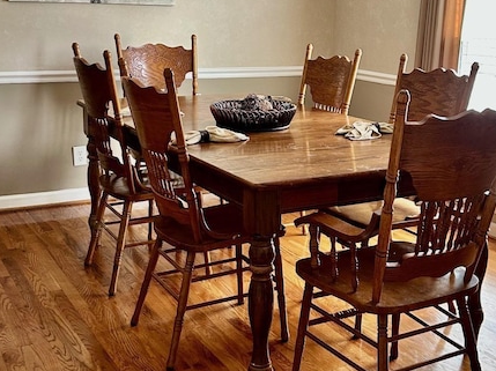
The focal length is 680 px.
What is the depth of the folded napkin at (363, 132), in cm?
283.8
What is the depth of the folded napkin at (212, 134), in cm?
266.2
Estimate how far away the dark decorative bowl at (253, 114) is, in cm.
290.6
